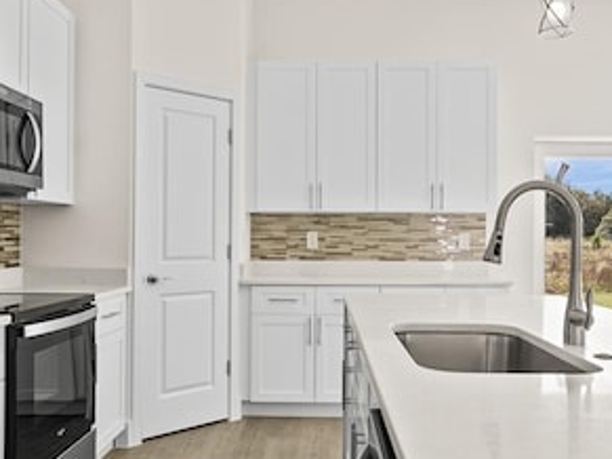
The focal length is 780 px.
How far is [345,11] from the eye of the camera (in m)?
5.29

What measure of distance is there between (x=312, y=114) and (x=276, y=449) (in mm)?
2122

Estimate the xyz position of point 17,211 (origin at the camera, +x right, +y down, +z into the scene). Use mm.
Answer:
(-1479, -89, 4047)

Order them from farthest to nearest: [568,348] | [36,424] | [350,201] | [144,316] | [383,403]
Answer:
[350,201], [144,316], [36,424], [568,348], [383,403]

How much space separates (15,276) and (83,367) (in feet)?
3.69

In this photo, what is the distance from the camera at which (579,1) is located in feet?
17.4

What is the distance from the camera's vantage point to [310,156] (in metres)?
4.97

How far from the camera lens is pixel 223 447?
3972 mm

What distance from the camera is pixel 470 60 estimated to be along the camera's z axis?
5.13 m

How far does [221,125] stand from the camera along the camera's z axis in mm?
4531

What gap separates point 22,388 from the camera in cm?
253

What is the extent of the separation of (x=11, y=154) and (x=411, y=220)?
2835mm

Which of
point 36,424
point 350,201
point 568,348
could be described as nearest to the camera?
point 568,348

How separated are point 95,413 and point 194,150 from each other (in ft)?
5.36

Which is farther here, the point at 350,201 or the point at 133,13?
the point at 350,201

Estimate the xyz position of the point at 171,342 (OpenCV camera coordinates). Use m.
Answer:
(-0.72, 0.61, 4.19)

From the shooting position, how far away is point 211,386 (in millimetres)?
4427

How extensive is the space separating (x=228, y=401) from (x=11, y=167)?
207 cm

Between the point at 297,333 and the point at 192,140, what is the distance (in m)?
1.29

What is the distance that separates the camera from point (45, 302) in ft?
9.27

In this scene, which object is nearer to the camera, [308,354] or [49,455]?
[49,455]

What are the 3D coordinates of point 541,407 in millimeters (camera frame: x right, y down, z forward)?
(313, 236, 1022)

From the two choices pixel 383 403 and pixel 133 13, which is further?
pixel 133 13
